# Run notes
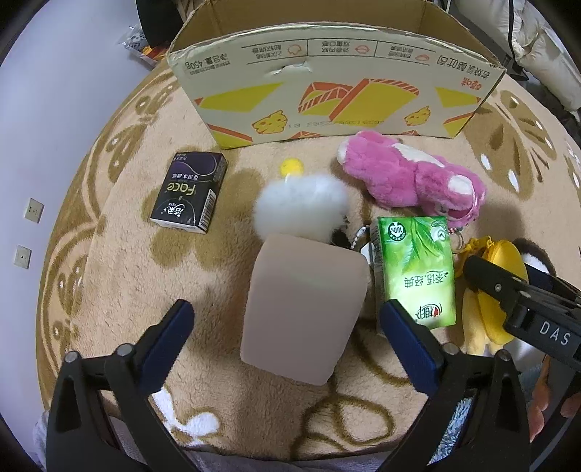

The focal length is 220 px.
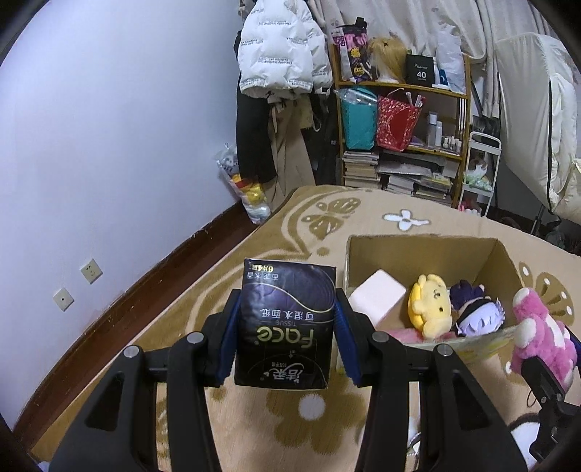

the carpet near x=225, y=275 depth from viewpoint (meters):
0.409
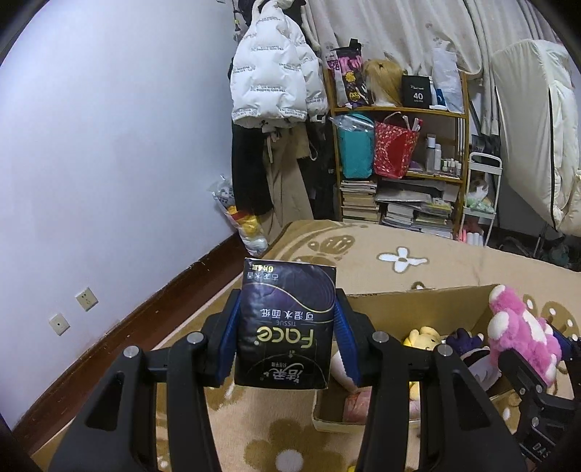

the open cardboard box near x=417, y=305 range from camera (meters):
0.228
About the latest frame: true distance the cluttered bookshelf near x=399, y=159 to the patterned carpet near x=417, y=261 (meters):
0.654
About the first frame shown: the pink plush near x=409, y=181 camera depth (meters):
0.123
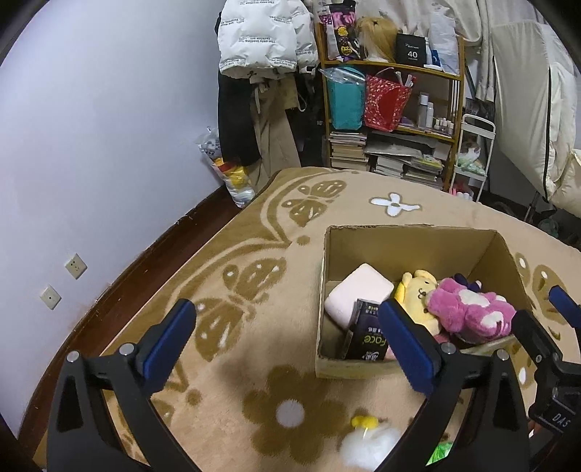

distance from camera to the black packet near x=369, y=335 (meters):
0.189
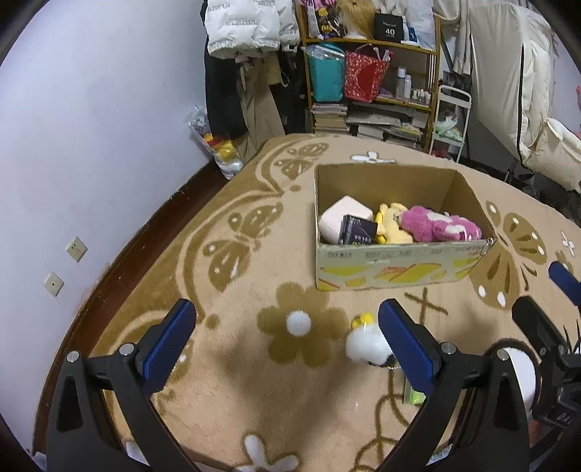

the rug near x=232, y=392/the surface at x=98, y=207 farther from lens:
surface at x=98, y=207
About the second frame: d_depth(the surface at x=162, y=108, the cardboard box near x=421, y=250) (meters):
0.538
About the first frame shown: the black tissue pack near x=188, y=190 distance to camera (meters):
0.155
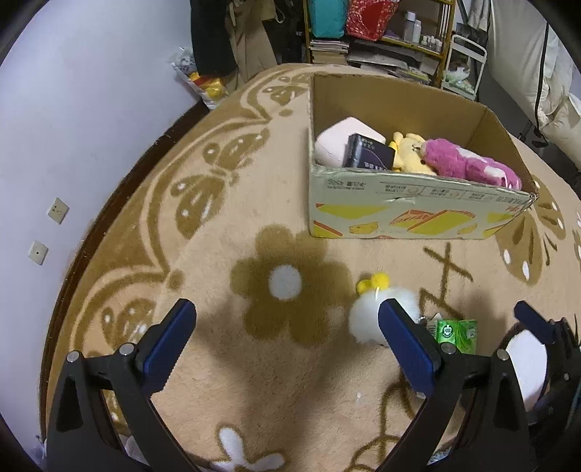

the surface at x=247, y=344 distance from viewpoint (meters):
0.182
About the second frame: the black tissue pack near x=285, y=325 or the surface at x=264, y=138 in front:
black tissue pack near x=285, y=325
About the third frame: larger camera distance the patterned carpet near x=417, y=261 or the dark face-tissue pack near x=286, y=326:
patterned carpet
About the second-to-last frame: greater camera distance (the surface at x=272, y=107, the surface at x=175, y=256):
surface at x=272, y=107
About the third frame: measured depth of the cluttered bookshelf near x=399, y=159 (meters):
0.881
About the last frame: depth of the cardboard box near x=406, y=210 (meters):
0.166
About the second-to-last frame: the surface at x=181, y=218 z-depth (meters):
1.200
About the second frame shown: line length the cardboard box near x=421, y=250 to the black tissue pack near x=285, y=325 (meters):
0.245
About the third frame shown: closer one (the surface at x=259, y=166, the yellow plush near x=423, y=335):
yellow plush near x=423, y=335
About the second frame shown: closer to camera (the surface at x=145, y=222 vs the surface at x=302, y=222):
surface at x=302, y=222
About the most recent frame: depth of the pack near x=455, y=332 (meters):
0.142
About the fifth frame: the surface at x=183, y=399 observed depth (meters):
0.205
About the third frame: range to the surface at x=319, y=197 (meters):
1.212
